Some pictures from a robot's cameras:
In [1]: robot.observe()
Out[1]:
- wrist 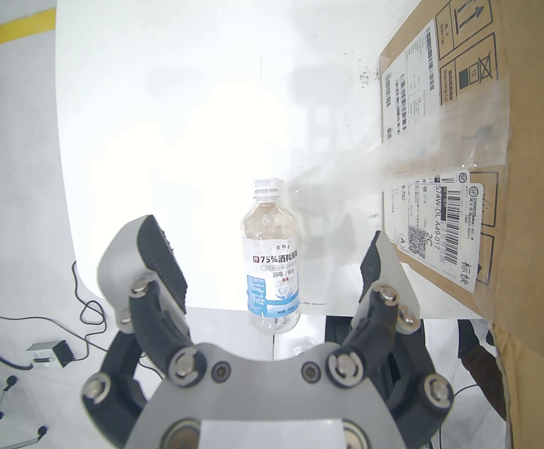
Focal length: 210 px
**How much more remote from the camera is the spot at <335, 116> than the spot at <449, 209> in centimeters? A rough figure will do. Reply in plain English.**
10 cm behind.

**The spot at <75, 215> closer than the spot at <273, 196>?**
nope

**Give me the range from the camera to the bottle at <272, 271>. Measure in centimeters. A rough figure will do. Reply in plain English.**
The camera is 23 cm from the bottle at <272, 271>.

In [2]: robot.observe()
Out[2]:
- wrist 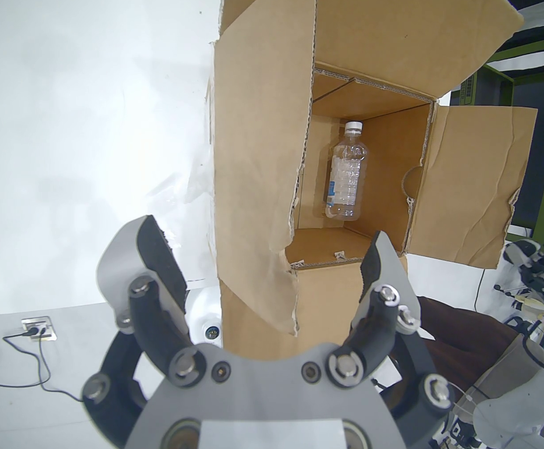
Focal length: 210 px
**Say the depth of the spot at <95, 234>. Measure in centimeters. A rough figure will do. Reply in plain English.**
I'd say 32 cm.

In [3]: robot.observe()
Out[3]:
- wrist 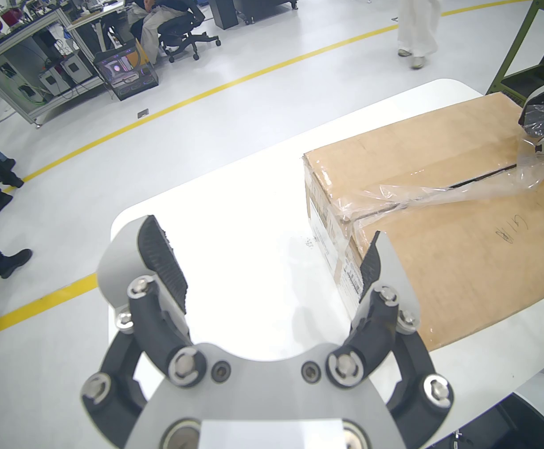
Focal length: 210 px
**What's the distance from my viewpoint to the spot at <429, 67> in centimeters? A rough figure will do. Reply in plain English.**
Around 175 cm.

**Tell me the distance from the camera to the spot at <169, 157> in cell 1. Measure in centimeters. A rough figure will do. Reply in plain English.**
Depth: 27 cm.

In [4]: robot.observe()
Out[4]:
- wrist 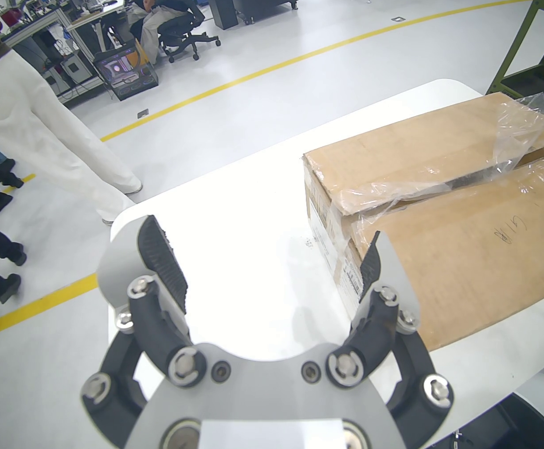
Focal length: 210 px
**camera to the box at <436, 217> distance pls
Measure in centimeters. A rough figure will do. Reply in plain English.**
Its depth is about 20 cm.

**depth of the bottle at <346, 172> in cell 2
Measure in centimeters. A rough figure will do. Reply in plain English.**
About 39 cm.

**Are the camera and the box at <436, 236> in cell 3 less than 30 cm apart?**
yep

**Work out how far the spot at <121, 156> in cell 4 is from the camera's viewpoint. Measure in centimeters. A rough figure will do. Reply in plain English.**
It's 179 cm away.

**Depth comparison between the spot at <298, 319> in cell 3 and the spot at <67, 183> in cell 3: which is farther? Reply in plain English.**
The spot at <67, 183> in cell 3.

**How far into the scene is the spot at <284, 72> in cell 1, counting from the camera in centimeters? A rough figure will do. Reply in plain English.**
Looks like 25 cm.

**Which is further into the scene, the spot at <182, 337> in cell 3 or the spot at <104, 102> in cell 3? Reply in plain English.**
The more distant is the spot at <104, 102> in cell 3.

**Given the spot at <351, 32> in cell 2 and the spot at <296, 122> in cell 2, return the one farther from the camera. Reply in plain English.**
The spot at <351, 32> in cell 2 is the more distant one.

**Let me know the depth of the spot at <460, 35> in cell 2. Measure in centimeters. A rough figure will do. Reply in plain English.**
19 cm, roughly.

